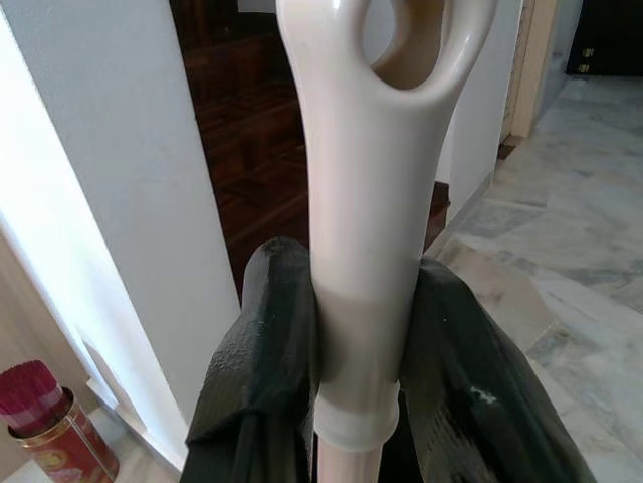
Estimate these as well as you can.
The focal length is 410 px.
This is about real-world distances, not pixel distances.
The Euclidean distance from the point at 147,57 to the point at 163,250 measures 203mm.
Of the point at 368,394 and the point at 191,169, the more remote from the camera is the point at 191,169.
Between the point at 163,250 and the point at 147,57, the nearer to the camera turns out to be the point at 147,57.
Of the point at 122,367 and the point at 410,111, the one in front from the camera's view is the point at 410,111.
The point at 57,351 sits 874mm from the camera.
